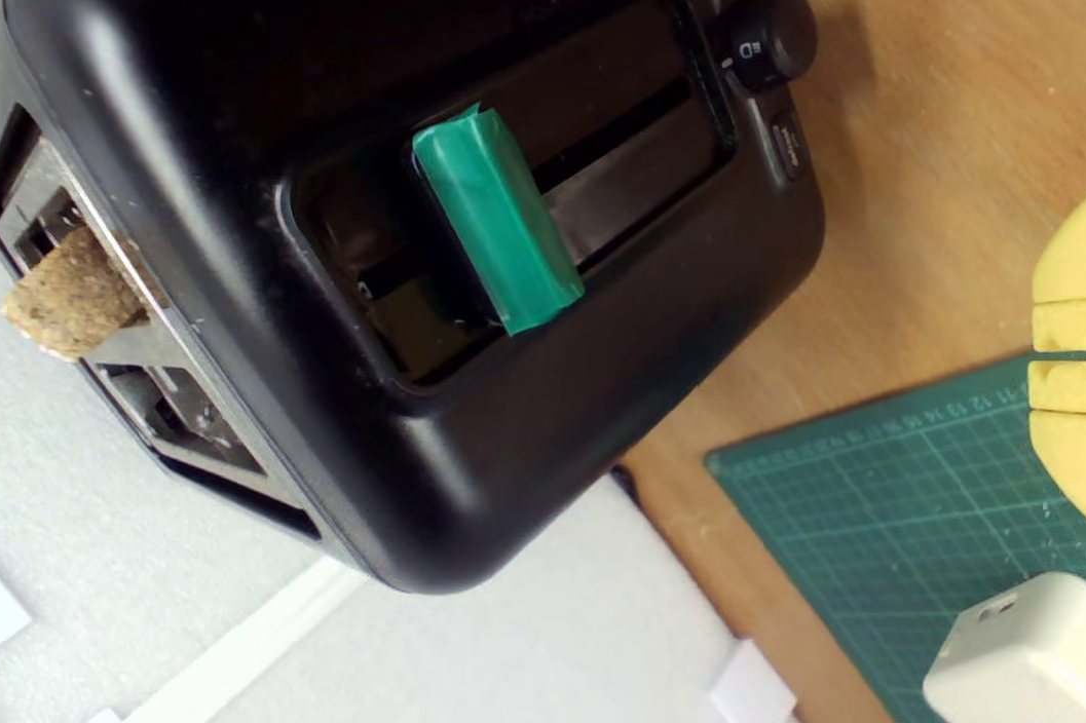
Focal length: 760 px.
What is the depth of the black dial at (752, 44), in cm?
31.4
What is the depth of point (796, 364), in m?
0.49
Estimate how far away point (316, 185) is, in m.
0.21
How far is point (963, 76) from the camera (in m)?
0.34
